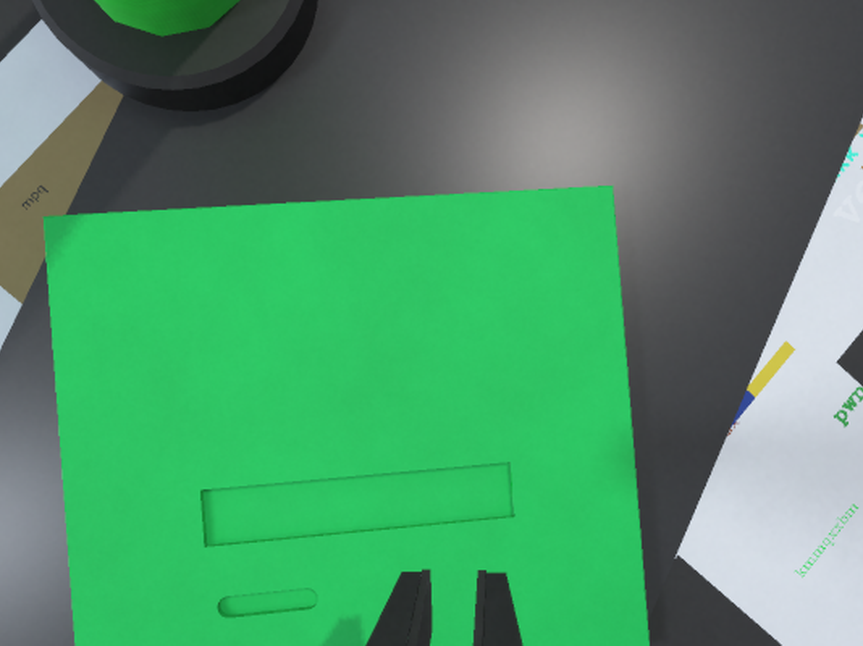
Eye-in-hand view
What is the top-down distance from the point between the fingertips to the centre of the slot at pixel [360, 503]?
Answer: 3 centimetres.
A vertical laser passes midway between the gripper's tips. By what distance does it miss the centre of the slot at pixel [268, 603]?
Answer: 6 centimetres.
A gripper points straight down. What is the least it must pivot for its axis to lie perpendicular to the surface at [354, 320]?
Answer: 0°.
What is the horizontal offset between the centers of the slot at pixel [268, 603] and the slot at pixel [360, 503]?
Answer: 4 centimetres.
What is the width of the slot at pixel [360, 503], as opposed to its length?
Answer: 2 centimetres.
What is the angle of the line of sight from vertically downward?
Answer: 5°.
